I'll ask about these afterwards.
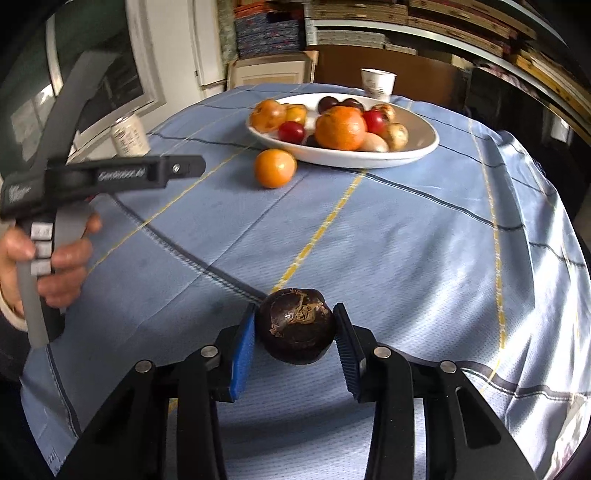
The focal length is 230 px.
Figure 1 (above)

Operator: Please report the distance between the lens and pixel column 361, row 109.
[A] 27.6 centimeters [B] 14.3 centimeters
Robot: A
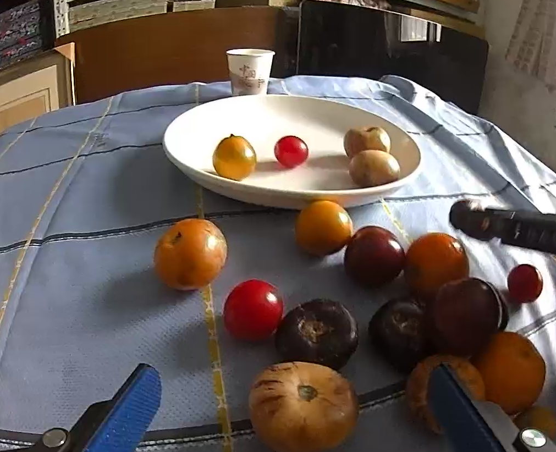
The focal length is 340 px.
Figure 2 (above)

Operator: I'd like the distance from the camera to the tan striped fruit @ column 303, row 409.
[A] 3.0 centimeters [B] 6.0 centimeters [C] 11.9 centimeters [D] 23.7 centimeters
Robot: C
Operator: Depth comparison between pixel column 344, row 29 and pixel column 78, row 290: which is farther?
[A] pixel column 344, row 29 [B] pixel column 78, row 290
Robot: A
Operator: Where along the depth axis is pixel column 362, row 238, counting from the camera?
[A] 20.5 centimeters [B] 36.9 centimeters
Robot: A
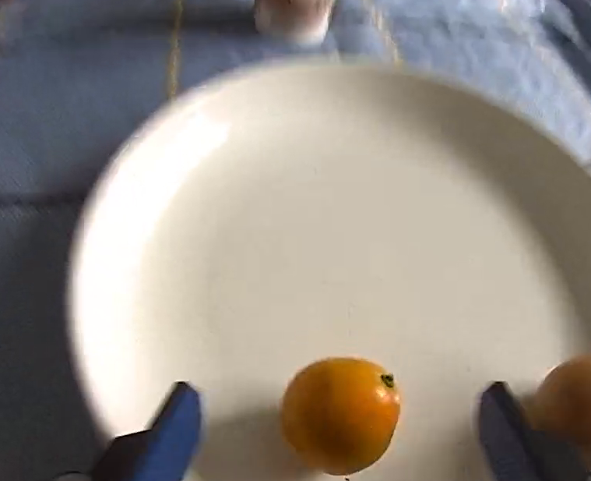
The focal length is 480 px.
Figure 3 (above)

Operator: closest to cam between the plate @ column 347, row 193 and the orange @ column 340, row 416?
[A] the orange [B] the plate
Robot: A
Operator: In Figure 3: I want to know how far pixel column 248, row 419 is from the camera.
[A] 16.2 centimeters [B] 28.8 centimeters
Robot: A
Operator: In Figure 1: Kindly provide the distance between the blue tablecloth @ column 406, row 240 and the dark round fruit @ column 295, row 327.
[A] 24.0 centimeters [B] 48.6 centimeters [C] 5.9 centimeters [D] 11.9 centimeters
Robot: D
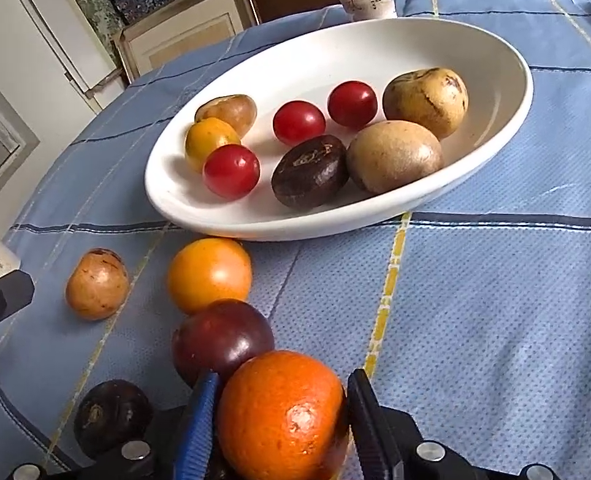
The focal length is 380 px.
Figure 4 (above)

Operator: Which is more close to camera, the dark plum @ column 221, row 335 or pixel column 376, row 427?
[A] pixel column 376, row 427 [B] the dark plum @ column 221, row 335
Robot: A
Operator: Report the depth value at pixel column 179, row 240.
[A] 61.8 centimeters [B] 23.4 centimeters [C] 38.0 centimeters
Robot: B
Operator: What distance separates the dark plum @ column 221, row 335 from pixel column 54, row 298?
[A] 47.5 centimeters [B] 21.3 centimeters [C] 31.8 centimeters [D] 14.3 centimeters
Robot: B
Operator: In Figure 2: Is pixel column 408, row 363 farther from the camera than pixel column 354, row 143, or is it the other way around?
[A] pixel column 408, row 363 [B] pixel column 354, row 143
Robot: B
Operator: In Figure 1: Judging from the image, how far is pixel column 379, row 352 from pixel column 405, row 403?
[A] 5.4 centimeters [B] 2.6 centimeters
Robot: B
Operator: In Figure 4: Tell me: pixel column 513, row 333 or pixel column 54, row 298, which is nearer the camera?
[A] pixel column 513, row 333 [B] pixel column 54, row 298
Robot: A
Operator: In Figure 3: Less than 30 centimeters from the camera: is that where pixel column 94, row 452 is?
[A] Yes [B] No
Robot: A
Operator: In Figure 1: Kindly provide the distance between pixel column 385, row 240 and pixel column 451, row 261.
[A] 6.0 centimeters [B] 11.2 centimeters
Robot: A
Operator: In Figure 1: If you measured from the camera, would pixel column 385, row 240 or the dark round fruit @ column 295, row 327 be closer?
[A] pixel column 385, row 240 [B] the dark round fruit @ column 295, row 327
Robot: B
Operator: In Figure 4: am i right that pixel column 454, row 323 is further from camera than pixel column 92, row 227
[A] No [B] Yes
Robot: A
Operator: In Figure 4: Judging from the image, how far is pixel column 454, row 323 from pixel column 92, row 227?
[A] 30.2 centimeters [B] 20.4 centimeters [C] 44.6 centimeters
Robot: A
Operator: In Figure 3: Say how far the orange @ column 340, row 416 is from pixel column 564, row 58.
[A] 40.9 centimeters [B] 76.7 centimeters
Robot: A
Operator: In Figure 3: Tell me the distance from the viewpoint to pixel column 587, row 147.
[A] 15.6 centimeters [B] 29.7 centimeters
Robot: B
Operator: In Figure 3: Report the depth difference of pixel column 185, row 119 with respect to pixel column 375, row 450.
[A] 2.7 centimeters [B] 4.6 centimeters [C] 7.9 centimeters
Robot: C
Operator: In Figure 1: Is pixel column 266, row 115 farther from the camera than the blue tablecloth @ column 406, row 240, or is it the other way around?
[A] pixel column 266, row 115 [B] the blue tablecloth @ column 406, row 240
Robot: A
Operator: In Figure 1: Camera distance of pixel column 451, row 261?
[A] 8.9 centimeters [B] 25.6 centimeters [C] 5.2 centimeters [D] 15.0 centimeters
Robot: D
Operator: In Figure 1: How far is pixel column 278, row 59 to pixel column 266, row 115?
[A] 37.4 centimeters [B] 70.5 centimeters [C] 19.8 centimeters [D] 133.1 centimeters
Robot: D
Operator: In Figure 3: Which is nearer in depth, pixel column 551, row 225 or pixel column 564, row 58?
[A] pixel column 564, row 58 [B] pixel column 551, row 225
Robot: B
